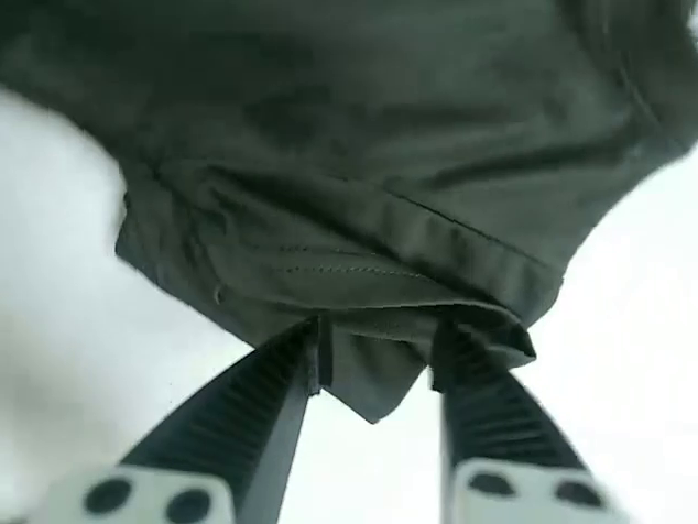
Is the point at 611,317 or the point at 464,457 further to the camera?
the point at 611,317

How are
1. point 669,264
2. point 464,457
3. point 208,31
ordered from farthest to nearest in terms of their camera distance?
point 669,264
point 208,31
point 464,457

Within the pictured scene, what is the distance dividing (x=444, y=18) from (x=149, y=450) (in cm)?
13.8

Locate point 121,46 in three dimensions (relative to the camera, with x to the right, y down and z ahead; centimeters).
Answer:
(-6.8, -6.5, 15.1)

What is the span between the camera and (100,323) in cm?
18.2

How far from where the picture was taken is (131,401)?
192mm

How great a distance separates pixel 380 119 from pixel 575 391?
13.3 centimetres

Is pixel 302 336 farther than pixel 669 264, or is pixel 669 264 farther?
pixel 669 264

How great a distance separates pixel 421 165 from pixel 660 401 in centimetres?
14.5

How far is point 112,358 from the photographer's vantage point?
7.34 inches

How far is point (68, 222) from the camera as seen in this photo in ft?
0.557

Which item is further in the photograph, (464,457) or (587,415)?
(587,415)

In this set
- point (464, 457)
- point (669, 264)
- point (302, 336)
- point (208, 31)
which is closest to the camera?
point (464, 457)

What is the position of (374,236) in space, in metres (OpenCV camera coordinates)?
(0.008, -0.008, 0.156)

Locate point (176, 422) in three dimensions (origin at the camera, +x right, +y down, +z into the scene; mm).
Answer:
(-31, 29, 91)

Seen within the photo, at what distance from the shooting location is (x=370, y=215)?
0.155 meters

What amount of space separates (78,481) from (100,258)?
0.379 ft

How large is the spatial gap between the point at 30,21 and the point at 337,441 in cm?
17.9

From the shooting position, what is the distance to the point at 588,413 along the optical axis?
201 millimetres

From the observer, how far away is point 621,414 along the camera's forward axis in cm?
20.2

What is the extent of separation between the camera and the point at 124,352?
18.6 cm

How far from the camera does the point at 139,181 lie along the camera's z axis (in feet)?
0.523

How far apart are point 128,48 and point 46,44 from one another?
24 millimetres
